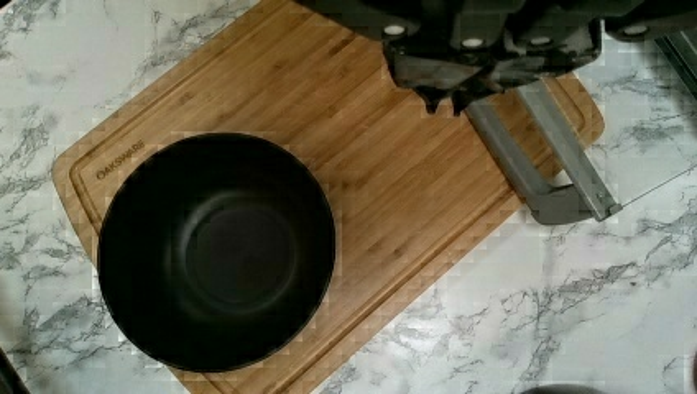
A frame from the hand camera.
Depth estimate for the surface at 132,240, please.
39 cm
i need the depth for the grained wooden cutting board at pixel 395,155
44 cm
Let me know the depth of the surface at 495,201.
42 cm
